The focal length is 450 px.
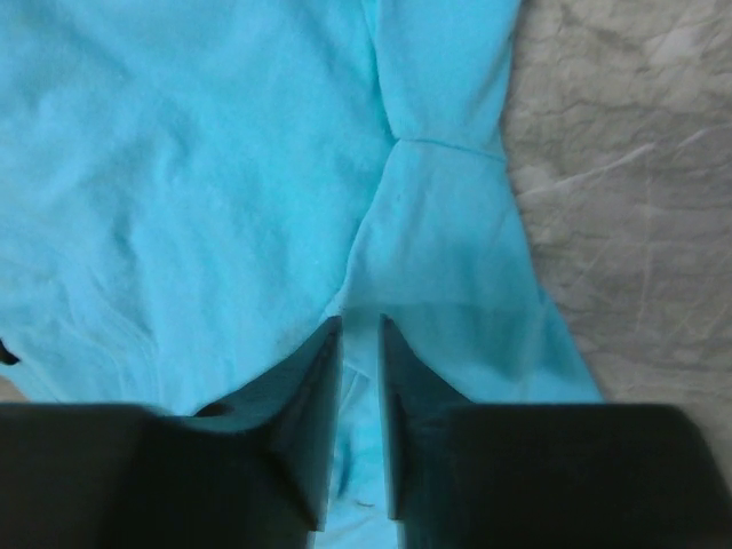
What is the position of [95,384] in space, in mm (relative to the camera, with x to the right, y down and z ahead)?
(-143, 58, 228)

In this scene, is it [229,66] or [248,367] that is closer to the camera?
[229,66]

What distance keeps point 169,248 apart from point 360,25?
11.2cm

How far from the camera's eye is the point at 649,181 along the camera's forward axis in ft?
0.49

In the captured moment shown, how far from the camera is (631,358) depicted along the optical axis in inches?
6.80

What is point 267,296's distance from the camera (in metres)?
0.17

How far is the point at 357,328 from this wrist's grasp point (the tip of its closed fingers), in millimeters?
18

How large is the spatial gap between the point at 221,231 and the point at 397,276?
6.9 cm

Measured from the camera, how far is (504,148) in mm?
154

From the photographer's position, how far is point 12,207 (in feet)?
0.63

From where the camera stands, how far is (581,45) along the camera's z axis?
0.456 ft

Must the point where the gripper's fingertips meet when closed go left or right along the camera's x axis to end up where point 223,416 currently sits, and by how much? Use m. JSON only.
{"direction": "left", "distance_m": 0.018}

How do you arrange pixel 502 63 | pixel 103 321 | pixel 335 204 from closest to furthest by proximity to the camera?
pixel 502 63 < pixel 335 204 < pixel 103 321

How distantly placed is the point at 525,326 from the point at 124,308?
17.4 cm

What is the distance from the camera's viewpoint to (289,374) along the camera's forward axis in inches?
3.71

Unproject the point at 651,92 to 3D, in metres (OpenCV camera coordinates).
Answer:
(0.087, -0.057, 0.140)

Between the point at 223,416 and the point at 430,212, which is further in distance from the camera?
the point at 430,212

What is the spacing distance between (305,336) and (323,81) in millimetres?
94

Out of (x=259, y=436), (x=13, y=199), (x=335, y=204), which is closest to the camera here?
(x=259, y=436)

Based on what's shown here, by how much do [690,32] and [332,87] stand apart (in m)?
0.11

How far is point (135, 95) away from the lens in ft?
0.52

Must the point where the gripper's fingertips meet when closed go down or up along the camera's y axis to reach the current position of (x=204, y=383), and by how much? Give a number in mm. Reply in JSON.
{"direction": "down", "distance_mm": 33}

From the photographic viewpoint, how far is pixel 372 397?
0.19m

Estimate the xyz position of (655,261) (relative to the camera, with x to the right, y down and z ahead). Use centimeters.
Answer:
(10.0, -0.4, 15.8)

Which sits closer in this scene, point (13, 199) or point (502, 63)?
point (502, 63)

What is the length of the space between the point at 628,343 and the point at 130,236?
7.92 inches

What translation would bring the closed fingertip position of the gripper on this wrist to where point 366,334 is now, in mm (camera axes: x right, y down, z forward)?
(2, 5, 19)
